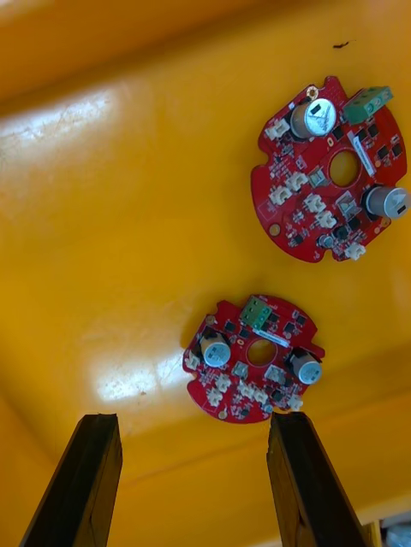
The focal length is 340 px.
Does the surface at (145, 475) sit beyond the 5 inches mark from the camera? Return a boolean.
true

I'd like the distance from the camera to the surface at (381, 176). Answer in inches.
7.2 inches

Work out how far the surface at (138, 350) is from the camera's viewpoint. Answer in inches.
8.5 inches

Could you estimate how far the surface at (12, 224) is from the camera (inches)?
7.1 inches

